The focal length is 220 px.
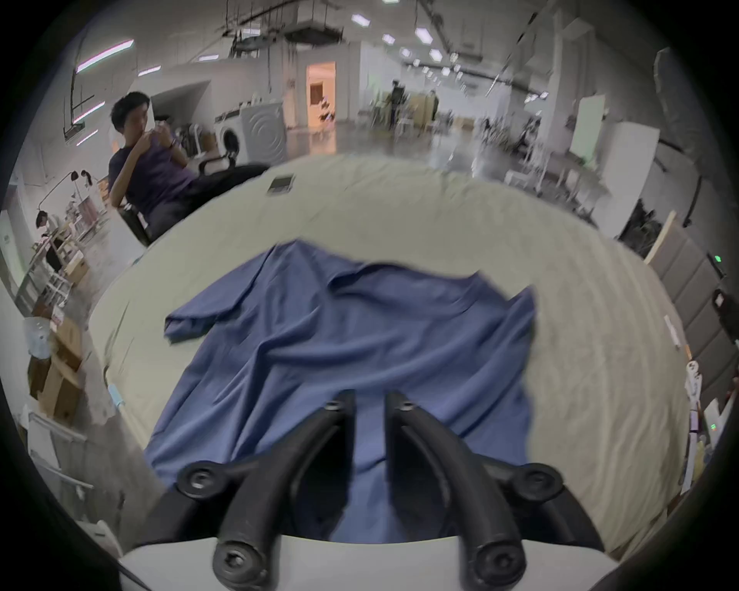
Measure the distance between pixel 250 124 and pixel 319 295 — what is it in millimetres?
2294

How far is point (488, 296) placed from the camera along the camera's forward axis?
0.927 feet

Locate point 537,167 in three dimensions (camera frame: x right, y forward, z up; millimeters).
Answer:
(3627, 3285, 2806)

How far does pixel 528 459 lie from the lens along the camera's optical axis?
14.9 cm

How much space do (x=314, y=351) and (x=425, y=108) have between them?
678.7 cm

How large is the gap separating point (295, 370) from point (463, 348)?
18.8cm

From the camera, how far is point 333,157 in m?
0.798

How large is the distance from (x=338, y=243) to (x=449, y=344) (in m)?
0.251

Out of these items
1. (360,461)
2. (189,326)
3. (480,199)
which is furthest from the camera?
(480,199)

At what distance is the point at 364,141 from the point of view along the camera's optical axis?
138.43 inches

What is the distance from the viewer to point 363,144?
3.299 meters

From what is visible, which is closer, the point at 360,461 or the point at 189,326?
the point at 360,461

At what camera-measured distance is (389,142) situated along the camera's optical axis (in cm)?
346.7

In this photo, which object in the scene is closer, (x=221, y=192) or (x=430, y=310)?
(x=430, y=310)

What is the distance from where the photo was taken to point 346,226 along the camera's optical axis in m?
0.414

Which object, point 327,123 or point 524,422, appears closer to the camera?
point 524,422

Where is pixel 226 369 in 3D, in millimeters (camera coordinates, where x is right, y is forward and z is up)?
(-166, 209, -84)

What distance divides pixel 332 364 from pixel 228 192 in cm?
70.0

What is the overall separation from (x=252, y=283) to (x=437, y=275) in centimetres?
27.4

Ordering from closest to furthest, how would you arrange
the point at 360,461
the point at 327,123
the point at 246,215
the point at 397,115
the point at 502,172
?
the point at 360,461 → the point at 246,215 → the point at 502,172 → the point at 397,115 → the point at 327,123

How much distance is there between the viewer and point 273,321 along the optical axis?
253 millimetres

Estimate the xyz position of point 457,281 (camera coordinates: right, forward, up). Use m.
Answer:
(0.128, 0.304, 0.021)

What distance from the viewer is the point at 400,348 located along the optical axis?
23.8 centimetres
